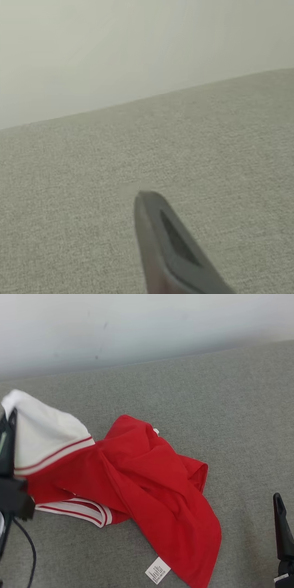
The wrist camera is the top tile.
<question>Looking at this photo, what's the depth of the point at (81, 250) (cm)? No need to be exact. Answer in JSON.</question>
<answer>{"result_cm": 26}</answer>
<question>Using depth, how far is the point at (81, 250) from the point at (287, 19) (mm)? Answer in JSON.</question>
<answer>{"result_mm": 505}</answer>
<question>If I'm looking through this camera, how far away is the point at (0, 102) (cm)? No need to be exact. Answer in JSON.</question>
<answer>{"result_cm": 60}</answer>
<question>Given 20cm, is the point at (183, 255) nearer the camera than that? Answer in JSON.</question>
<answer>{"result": true}</answer>
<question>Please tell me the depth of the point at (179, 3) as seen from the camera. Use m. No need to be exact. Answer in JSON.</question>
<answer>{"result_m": 0.61}</answer>
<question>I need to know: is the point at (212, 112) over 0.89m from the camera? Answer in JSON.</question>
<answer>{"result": false}</answer>
